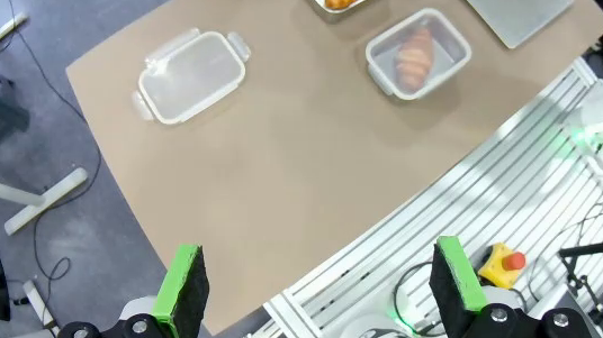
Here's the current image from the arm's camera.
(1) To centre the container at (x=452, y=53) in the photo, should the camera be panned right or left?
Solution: Right
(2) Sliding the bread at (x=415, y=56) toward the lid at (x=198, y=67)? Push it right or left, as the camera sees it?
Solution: Left
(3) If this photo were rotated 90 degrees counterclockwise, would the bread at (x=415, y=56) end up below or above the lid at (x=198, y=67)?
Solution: Above
